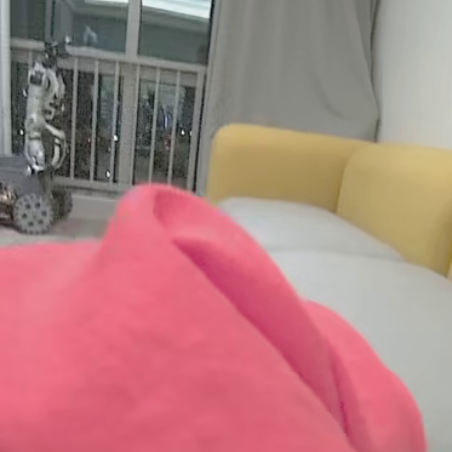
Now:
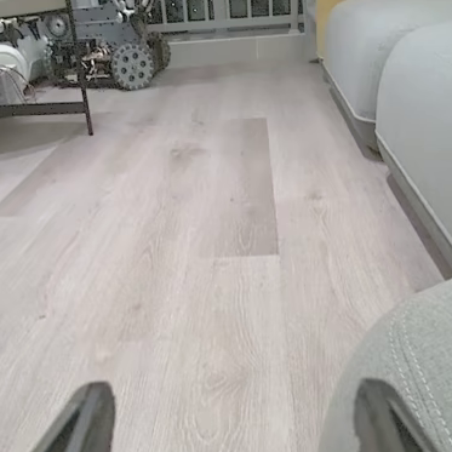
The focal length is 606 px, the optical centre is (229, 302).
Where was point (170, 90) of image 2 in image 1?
[65, 240]
